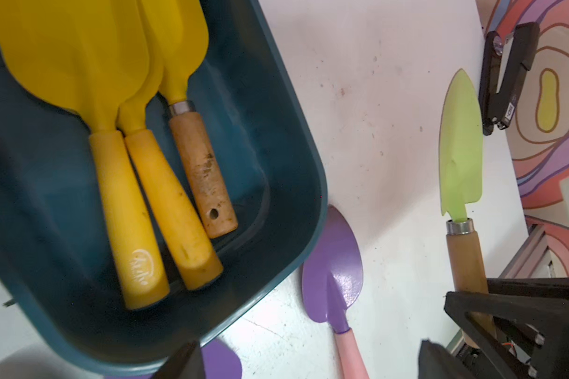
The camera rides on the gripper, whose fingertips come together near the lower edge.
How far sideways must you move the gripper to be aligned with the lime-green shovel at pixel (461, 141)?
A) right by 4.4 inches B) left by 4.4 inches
A)
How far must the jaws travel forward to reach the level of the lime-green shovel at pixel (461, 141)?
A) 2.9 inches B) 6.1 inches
B)
